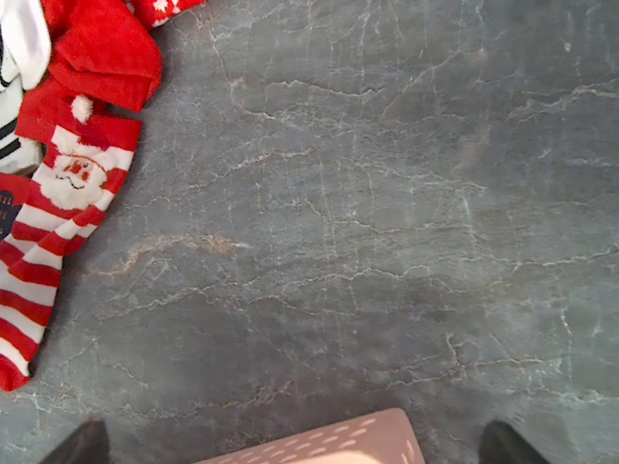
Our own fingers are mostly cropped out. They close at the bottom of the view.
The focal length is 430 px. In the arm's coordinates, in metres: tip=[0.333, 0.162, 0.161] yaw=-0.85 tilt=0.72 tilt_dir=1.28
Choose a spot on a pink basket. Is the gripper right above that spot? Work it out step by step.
Pink basket: pixel (357, 461)
Where the gripper would land: (409, 343)
Error right in the picture ~ -0.005 m
Error up in the picture ~ -0.026 m
Picture right, in the arm's axes = (cos(yaw), sin(yaw)) = (cos(-0.85), sin(-0.85)) = (0.660, -0.751)
Picture up, in the arm's axes = (-sin(yaw), cos(yaw)) = (0.751, 0.660)
Move = error right * picture right + error up * picture up = -0.005 * (0.660, -0.751) + (-0.026) * (0.751, 0.660) = (-0.023, -0.013) m
New position = tip + move = (0.333, 0.162) + (-0.023, -0.013) = (0.310, 0.149) m
Length of the move = sqrt((-0.023)**2 + (-0.013)**2) = 0.026 m
Lined up (within 0.02 m)? 0.026 >= 0.02, so no
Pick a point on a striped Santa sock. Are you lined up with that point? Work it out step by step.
Striped Santa sock: pixel (90, 141)
Where the gripper would land: (409, 343)
Error right in the picture ~ -0.228 m
Error up in the picture ~ 0.122 m
Picture right, in the arm's axes = (cos(yaw), sin(yaw)) = (cos(-0.85), sin(-0.85)) = (0.660, -0.751)
Picture up, in the arm's axes = (-sin(yaw), cos(yaw)) = (0.751, 0.660)
Move = error right * picture right + error up * picture up = -0.228 * (0.660, -0.751) + 0.122 * (0.751, 0.660) = (-0.059, 0.252) m
New position = tip + move = (0.333, 0.162) + (-0.059, 0.252) = (0.274, 0.414) m
Length of the move = sqrt((-0.059)**2 + 0.252**2) = 0.259 m
Lined up (within 0.02 m)? 0.259 >= 0.02, so no
